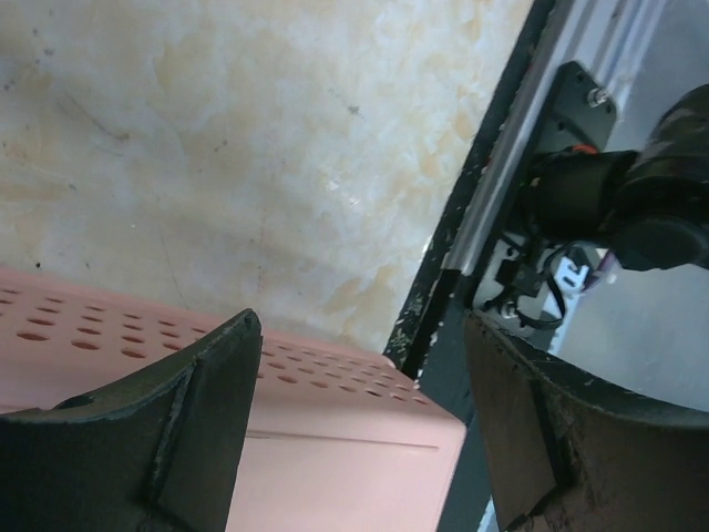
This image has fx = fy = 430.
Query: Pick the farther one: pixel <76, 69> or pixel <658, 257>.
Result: pixel <658, 257>
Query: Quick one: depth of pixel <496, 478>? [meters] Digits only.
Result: 0.112
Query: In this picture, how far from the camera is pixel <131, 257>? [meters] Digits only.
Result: 0.198
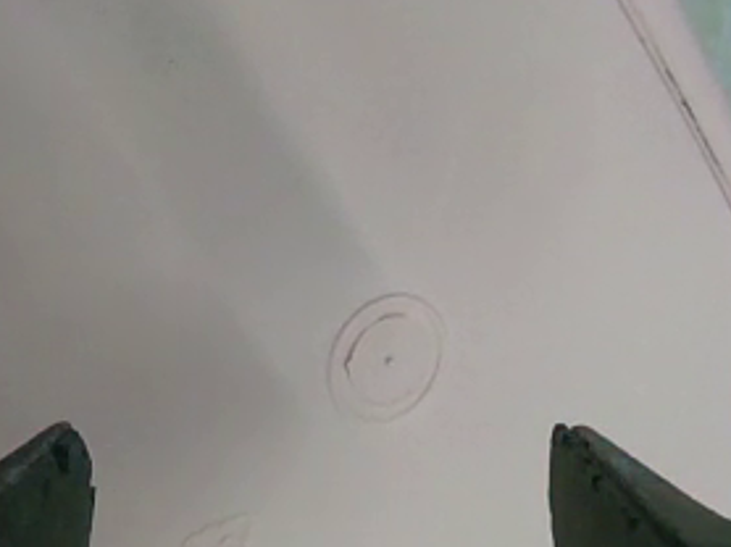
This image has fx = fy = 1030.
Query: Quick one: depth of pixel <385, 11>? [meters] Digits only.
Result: 0.175
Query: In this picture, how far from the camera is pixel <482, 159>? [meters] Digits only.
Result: 0.194
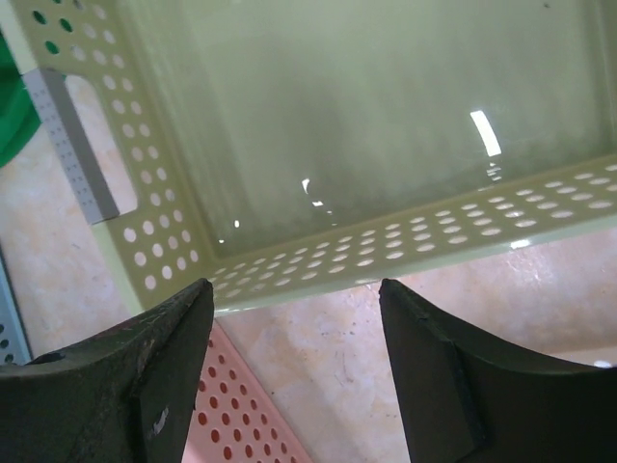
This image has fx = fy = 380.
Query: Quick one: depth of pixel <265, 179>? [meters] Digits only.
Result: 0.257
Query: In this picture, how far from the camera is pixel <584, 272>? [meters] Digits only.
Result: 0.233
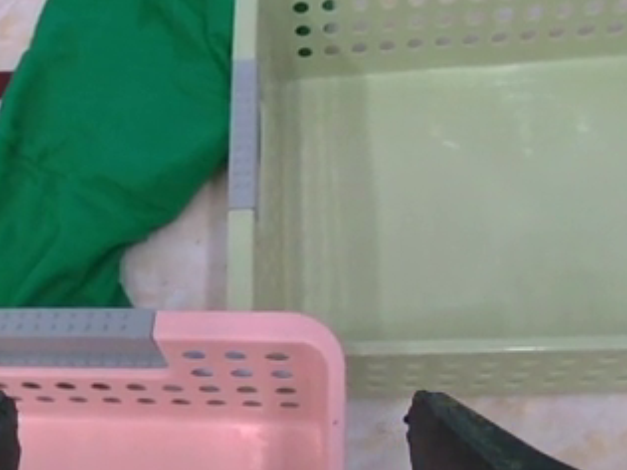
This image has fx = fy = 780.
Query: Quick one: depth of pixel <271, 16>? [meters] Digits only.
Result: 0.406
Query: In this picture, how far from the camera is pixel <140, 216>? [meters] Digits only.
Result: 0.398
